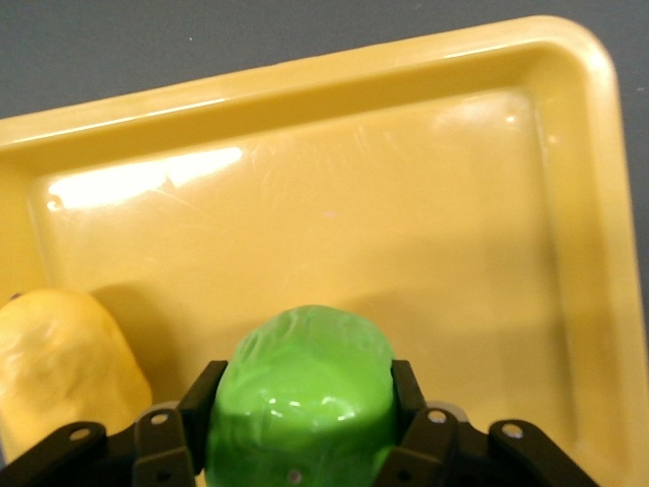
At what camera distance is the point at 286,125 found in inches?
8.27

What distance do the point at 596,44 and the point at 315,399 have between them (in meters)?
0.20

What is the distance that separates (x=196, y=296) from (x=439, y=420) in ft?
0.51

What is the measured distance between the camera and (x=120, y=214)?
218 mm

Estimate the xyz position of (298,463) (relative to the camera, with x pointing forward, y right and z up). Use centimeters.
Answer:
(11.6, -0.8, -6.6)

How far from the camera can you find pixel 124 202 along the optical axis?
0.22 m

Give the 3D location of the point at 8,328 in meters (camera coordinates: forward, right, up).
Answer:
(0.170, -0.137, -0.037)

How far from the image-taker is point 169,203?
0.22 meters

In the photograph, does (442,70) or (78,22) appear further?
(78,22)

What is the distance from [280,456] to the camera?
11.7cm

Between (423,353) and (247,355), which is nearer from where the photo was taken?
(247,355)

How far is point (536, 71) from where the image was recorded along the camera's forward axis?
19.5 cm

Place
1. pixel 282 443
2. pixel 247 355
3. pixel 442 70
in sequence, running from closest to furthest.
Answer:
pixel 282 443 → pixel 247 355 → pixel 442 70

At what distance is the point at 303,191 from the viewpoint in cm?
21.5

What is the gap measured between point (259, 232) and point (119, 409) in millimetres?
109

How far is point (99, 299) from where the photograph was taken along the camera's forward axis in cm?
22.2

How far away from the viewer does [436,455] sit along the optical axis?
3.63 inches

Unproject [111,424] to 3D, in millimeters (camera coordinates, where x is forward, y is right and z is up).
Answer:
(180, -99, -84)

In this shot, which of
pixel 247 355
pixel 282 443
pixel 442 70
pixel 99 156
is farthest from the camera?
pixel 99 156

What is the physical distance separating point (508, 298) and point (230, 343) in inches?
6.30

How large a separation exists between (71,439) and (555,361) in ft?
0.77

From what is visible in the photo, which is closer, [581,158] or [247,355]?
[247,355]

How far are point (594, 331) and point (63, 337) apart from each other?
263 millimetres
